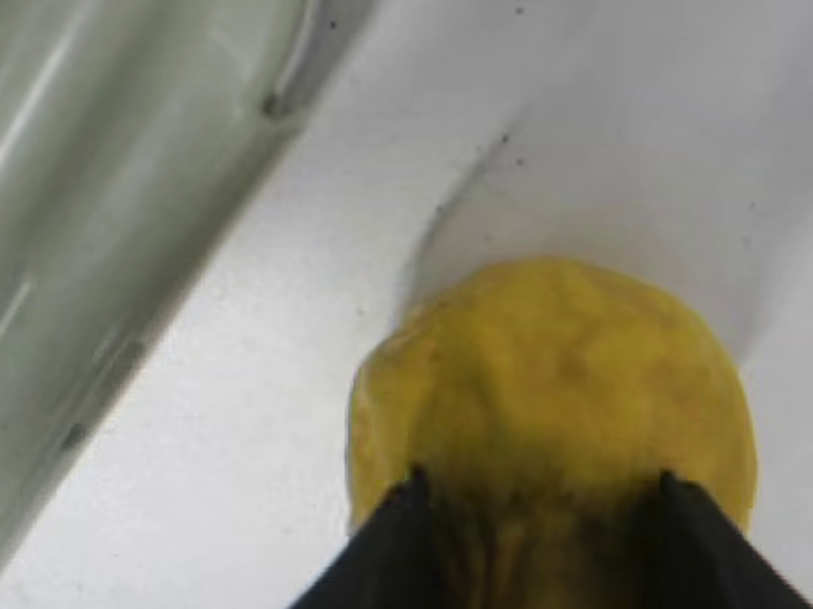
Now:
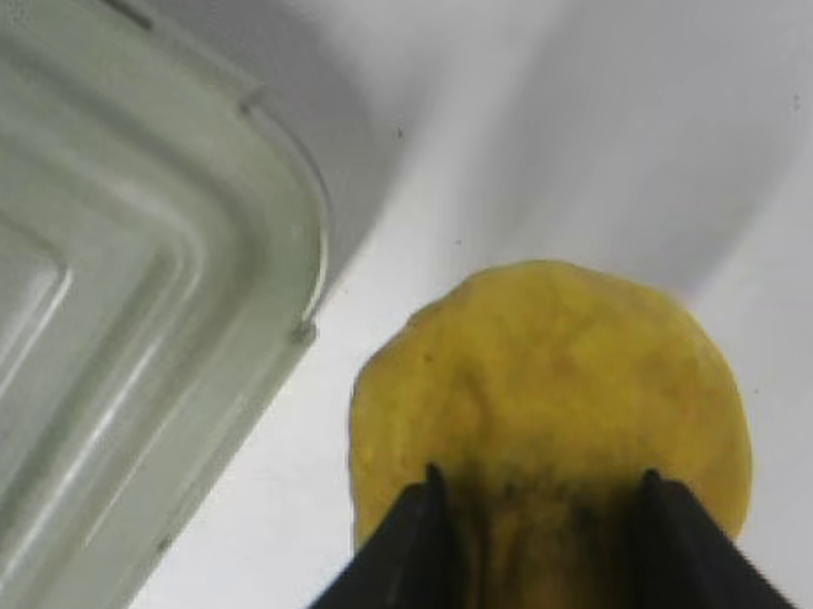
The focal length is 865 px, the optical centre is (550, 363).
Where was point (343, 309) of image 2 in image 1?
[349, 96]
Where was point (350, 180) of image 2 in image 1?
out of view
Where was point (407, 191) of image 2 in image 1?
out of view
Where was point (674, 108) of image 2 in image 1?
out of view
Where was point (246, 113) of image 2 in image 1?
out of view
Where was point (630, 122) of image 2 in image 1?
out of view
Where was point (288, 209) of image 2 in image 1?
out of view
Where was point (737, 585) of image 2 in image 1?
on the gripper
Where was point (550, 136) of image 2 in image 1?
out of view
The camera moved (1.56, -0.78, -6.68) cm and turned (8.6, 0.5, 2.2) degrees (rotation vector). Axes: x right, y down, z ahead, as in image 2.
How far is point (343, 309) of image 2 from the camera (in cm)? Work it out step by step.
Same point in image 1: (349, 96)
Lens distortion: small
With the camera's turn undone = (349, 96) rotated by (-8.6, -0.5, -2.2) degrees = (340, 240)
Disparity in y = 240 - 309 = -69 px
Pixels from centre = 240 - 363 = -123 px
Depth = (focal length * move down - pixels from centre * move ahead) / disparity = (865 * (-0.78) - (-123) * (-6.68)) / (-69) = (-674.7 - 821.64) / (-69) = -1496.34 / (-69) = 21.7 cm
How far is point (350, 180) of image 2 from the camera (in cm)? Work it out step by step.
Same point in image 1: out of view, so can't triangulate
Depth by eye: about 20.6 cm
